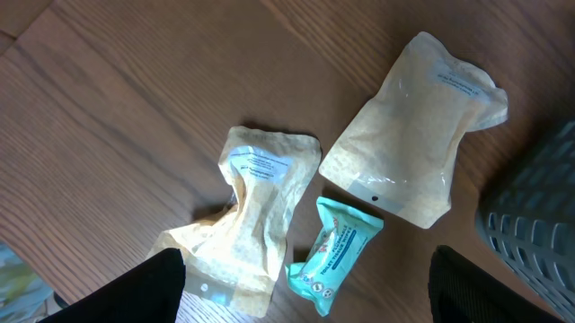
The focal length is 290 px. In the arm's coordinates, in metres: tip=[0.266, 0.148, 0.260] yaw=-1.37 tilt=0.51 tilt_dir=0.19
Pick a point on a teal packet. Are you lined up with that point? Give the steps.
Teal packet: pixel (316, 276)
Going straight down, the gripper lands at: (286, 201)
Gap right in the picture ~ 0.033 m
Gap up in the picture ~ -0.081 m
Picture right, in the arm's axes = (cos(yaw), sin(yaw)) = (cos(-1.37), sin(-1.37)) = (0.199, -0.980)
Picture up, in the arm's axes = (-sin(yaw), cos(yaw)) = (0.980, 0.199)
Move = gap right * picture right + gap up * picture up = 0.033 * (0.199, -0.980) + (-0.081) * (0.980, 0.199) = (-0.073, -0.048) m
Goal = tip + move = (0.266, 0.148) + (-0.073, -0.048) = (0.193, 0.100) m
Distance to move = sqrt((-0.073)**2 + (-0.048)**2) = 0.087 m
Lined up (within 0.02 m)? 0.087 >= 0.02, so no
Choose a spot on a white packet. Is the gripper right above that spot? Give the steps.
White packet: pixel (437, 100)
Going straight down, the gripper lands at: (286, 201)
Gap right in the picture ~ 0.168 m
Gap up in the picture ~ 0.117 m
Picture right, in the arm's axes = (cos(yaw), sin(yaw)) = (cos(-1.37), sin(-1.37)) = (0.199, -0.980)
Picture up, in the arm's axes = (-sin(yaw), cos(yaw)) = (0.980, 0.199)
Move = gap right * picture right + gap up * picture up = 0.168 * (0.199, -0.980) + 0.117 * (0.980, 0.199) = (0.148, -0.141) m
Goal = tip + move = (0.266, 0.148) + (0.148, -0.141) = (0.414, 0.007) m
Distance to move = sqrt(0.148**2 + (-0.141)**2) = 0.204 m
Lined up (within 0.02 m)? 0.204 >= 0.02, so no
